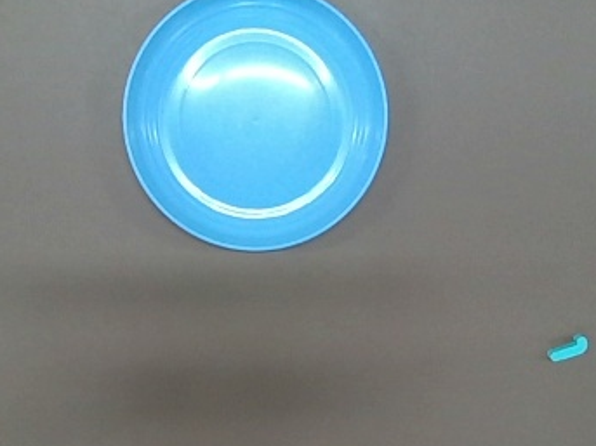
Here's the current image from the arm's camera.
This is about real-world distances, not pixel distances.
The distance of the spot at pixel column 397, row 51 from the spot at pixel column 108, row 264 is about twenty-eight centimetres.
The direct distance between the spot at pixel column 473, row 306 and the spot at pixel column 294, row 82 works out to twenty-three centimetres.
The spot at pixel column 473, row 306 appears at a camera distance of fifty-seven centimetres.
